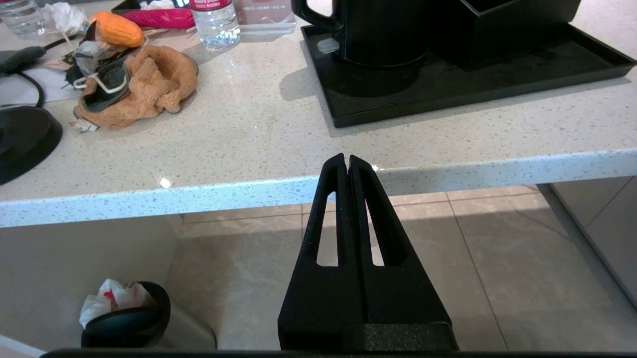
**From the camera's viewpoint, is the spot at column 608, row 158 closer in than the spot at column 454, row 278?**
Yep

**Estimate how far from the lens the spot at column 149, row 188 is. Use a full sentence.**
Judging by eye, the spot at column 149, row 188 is 32.1 centimetres from the camera.

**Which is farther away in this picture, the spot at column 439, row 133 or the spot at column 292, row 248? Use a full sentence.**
Of the spot at column 439, row 133 and the spot at column 292, row 248, the one with the larger depth is the spot at column 292, row 248.

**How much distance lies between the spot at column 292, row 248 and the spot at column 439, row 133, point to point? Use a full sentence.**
The distance of the spot at column 292, row 248 from the spot at column 439, row 133 is about 97.7 centimetres.

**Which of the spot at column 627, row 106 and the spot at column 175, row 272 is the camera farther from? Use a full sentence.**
Seen from the camera, of the spot at column 627, row 106 and the spot at column 175, row 272 the further one is the spot at column 175, row 272.

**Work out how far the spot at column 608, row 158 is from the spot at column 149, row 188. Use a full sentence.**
The spot at column 608, row 158 and the spot at column 149, row 188 are 44.8 centimetres apart.

